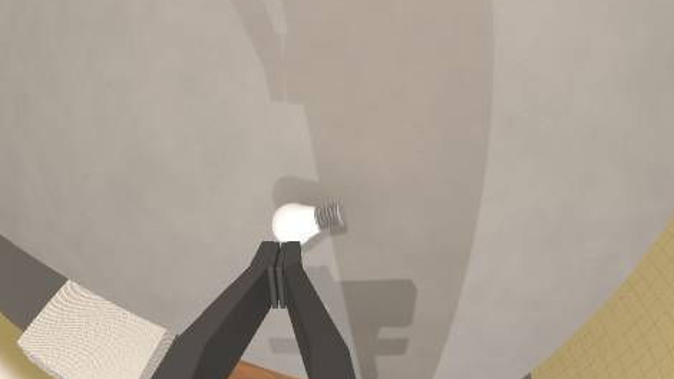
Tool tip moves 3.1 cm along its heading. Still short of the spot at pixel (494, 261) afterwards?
yes
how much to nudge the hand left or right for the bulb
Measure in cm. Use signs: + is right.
0.9
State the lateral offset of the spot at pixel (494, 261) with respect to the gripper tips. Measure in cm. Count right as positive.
16.0
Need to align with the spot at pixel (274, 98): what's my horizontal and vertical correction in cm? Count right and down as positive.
(-1.1, -7.2)
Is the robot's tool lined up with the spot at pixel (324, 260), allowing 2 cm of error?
no
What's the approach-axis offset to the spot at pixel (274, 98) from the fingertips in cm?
7.8
